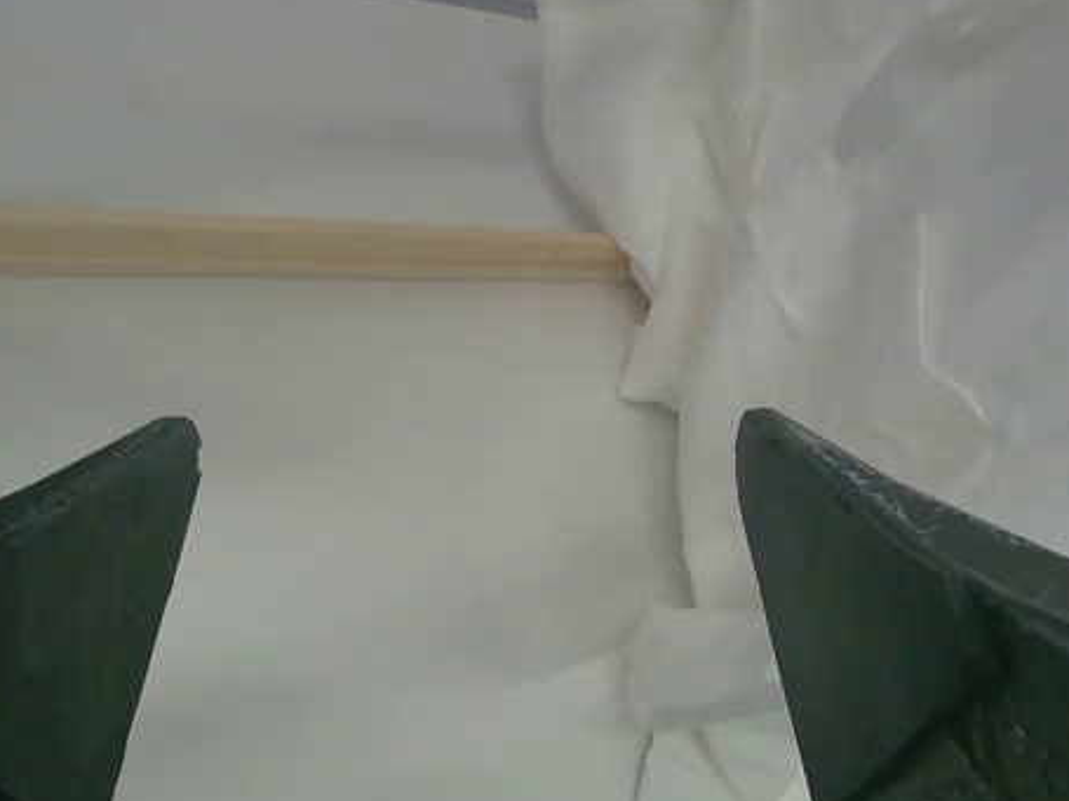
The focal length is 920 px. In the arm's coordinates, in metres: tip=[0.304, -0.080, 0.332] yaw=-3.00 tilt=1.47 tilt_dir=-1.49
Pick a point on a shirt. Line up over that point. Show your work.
Shirt: pixel (926, 177)
Spot straight below the gripper: (121, 735)
Gap right in the picture ~ 0.238 m
Gap up in the picture ~ 0.194 m
Picture right, in the arm's axes = (cos(yaw), sin(yaw)) = (cos(-3.00), sin(-3.00)) = (-0.990, -0.141)
Picture up, in the arm's axes = (-sin(yaw), cos(yaw)) = (0.141, -0.990)
Move = gap right * picture right + gap up * picture up = 0.238 * (-0.990, -0.141) + 0.194 * (0.141, -0.990) = (-0.208, -0.226) m
New position = tip + move = (0.304, -0.080) + (-0.208, -0.226) = (0.096, -0.306) m
Length of the move = sqrt((-0.208)**2 + (-0.226)**2) = 0.307 m
Lined up to begin with (within 0.02 m)? 0.307 >= 0.02, so no
